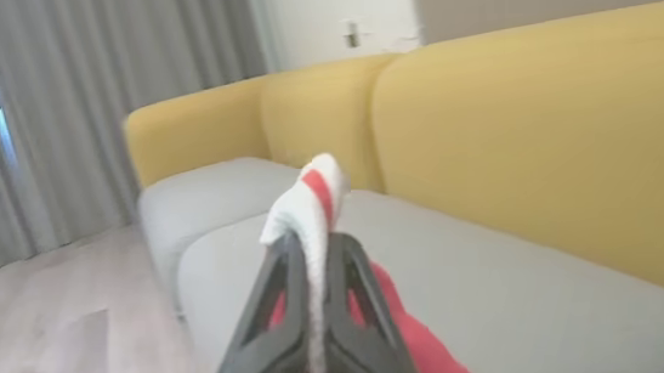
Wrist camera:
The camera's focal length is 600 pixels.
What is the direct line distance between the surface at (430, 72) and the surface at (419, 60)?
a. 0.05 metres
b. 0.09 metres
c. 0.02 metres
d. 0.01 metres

b.

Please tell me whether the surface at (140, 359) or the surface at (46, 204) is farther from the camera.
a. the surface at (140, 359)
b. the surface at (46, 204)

b.

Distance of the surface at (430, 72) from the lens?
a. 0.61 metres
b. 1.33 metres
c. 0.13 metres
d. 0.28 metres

b.

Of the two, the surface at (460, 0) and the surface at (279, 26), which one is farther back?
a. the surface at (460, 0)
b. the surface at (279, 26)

b.

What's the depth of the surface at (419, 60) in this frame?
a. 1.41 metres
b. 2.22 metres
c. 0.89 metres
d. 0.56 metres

a.

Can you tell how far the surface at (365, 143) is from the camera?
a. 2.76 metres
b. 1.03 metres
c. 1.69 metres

c.

